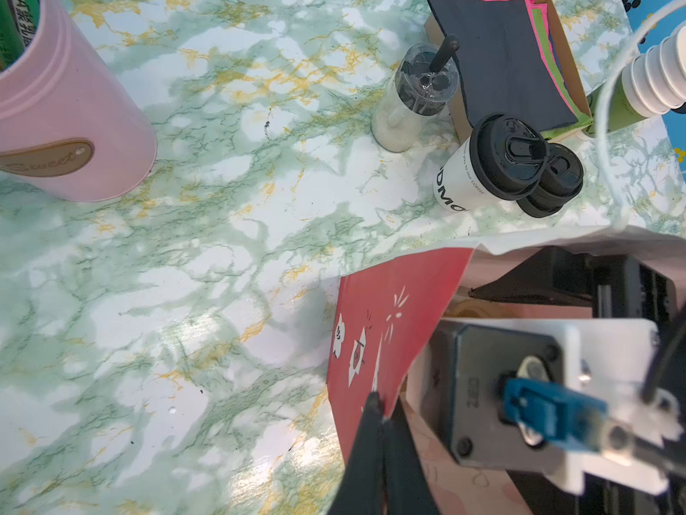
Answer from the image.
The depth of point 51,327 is 11.5 in.
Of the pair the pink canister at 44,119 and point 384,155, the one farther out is point 384,155.
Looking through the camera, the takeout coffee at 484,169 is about 10.9 in away.
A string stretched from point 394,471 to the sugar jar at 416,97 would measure 11.4 in.
